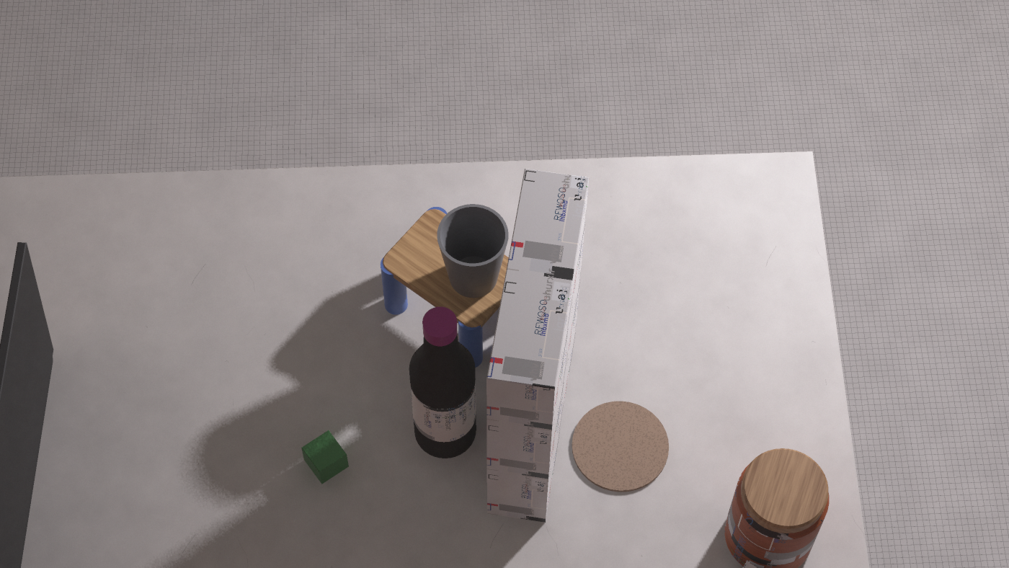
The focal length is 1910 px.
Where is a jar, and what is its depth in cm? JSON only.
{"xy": [777, 509], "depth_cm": 168.2}
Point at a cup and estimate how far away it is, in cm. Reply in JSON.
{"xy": [473, 245], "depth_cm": 182.3}
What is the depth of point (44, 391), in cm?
183.9
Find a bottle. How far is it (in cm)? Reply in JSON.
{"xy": [442, 388], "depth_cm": 170.4}
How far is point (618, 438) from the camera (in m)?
1.84
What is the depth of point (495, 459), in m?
1.69
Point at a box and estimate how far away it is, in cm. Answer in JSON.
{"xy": [534, 344], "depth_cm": 155.7}
